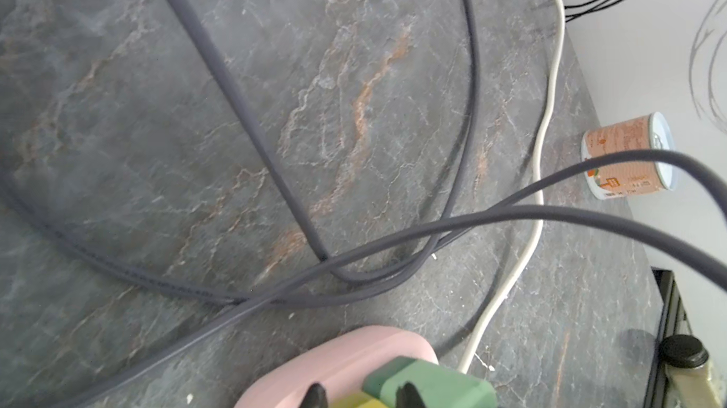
Report fingertip-to-small can near [634, 178] range. A rough figure will do. 15in.
